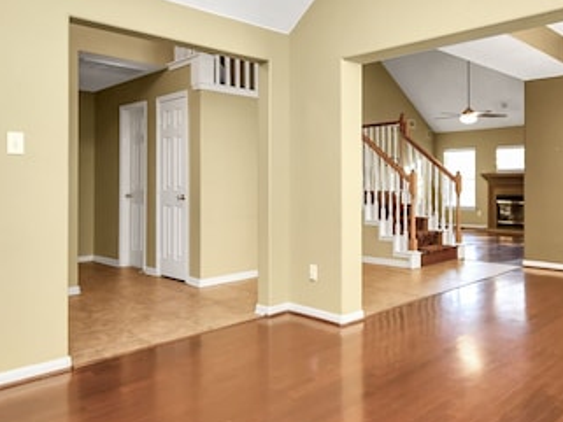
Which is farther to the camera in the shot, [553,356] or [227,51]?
[227,51]

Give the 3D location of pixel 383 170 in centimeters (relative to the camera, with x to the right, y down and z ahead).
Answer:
(153, -60, 699)

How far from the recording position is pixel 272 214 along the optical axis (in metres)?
4.43

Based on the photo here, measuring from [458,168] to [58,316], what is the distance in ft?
32.0

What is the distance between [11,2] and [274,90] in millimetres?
1949

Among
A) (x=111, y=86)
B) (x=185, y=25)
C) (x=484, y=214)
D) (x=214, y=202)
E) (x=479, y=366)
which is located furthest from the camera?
(x=484, y=214)

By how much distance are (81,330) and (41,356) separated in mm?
945

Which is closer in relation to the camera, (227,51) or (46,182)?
(46,182)

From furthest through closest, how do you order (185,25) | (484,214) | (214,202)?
(484,214) → (214,202) → (185,25)

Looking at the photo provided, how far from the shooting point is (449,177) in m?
7.10

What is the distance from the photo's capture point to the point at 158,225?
21.4ft

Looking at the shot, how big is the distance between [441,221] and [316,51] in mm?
3987

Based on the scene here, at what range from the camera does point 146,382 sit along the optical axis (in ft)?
10.3

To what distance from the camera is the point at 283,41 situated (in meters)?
4.36

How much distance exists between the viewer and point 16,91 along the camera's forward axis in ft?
10.4

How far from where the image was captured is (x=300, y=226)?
4.39m

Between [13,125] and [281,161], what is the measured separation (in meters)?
2.01

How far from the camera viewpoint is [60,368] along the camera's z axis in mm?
3409

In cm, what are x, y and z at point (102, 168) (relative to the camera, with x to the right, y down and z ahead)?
(-250, -65, 772)

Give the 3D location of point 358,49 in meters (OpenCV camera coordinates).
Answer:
(0.63, -1.28, 3.73)

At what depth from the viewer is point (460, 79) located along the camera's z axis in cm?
890

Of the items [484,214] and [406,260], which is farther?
[484,214]

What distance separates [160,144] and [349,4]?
342cm
